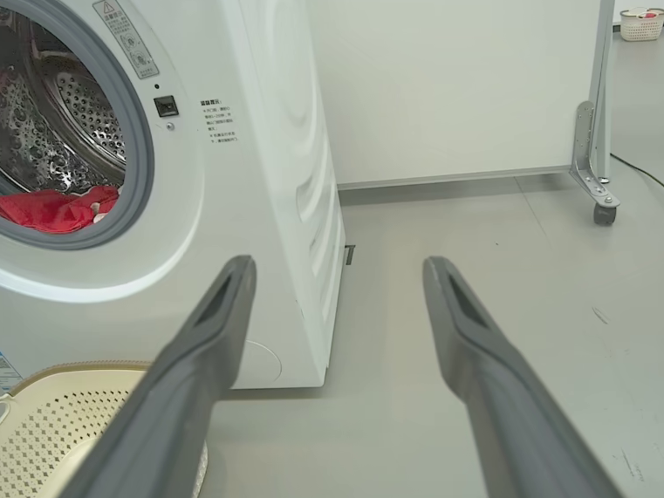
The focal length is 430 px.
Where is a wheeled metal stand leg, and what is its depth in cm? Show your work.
Pixel: (585, 176)
Edges: (575, 113), (604, 225)
Size in the image = √((604 - 575)² + (225 - 113)²) = 116 px
Actual size ≈ 24.9 cm
Depth = focal length × actual size / size in the image = 430 × 24.9 / 116 = 92.3 cm
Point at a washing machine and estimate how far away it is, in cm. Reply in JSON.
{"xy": [10, 54], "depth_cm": 62.9}
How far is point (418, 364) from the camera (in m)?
0.648
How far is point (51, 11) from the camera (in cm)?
38.6
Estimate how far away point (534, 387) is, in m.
0.069
